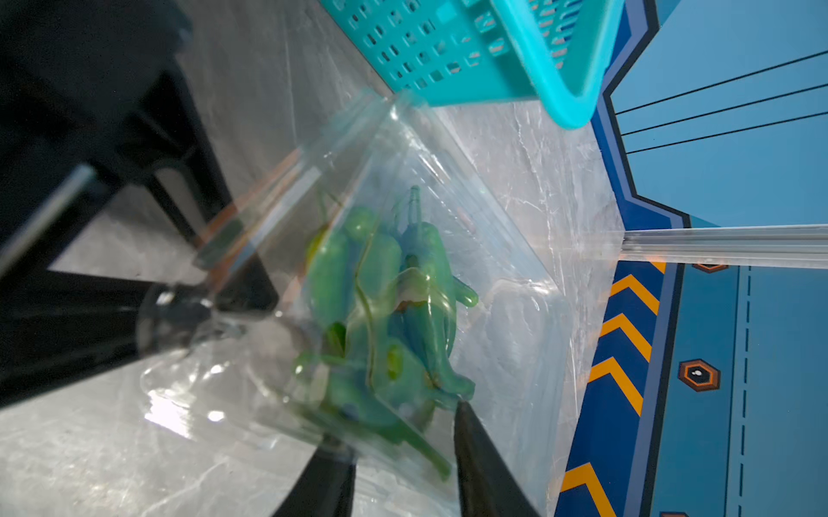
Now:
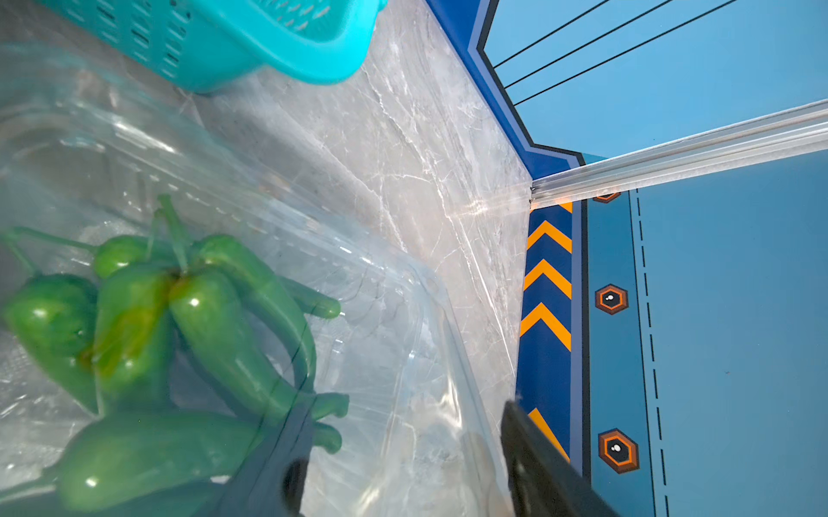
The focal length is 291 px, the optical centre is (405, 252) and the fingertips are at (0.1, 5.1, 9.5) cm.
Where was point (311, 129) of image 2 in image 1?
[467, 146]
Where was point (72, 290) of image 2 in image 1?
[344, 239]
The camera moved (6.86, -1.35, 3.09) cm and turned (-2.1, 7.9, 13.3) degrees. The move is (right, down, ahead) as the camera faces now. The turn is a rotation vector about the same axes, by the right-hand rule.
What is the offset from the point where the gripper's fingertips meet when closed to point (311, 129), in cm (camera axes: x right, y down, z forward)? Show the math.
Same point in image 1: (467, 146)
Lens distortion: small
Without the rotation = (467, 146) rotated by (2.1, -7.9, -13.3) degrees = (400, 129)
Shift in x = 400 − 311 = 89 px
Pixels from centre = 400 − 405 = -5 px
Depth = (focal length × move right − pixels from centre × move ahead) / shift = (291 × 6.86 − (-5) × 3.09) / 89 = (1996.26 − (-15.45)) / 89 = 2011.71 / 89 = 22.6 cm
Right of the camera ≈ -7.4 cm
Down from the camera ≈ -9.0 cm
Offset = (right, down, depth) − fingertips = (-7.4, -9.0, 22.6) − (0.1, 5.1, 9.5) = (-7.5, -14.1, 13.1) cm
Between the fingers? no
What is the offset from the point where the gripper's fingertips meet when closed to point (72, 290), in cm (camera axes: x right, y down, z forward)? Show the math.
Same point in image 1: (344, 239)
Lens distortion: small
Without the rotation = (344, 239) rotated by (2.1, -7.9, -13.3) degrees = (298, 247)
Shift in x = 298 − 72 = 226 px
Pixels from centre = 298 − 405 = -107 px
Depth = (focal length × move right − pixels from centre × move ahead) / shift = (291 × 6.86 − (-107) × 3.09) / 226 = (1996.26 − (-330.63)) / 226 = 2326.89 / 226 = 10.3 cm
Right of the camera = (x − centre x) × depth / focal length = (72 − 405) × 10.3 / 291 = -11.8 cm
Down from the camera = (y − centre y) × depth / focal length = (290 − 252) × 10.3 / 291 = 1.3 cm
Offset = (right, down, depth) − fingertips = (-11.8, 1.3, 10.3) − (0.1, 5.1, 9.5) = (-11.9, -3.8, 0.8) cm
Between the fingers? no
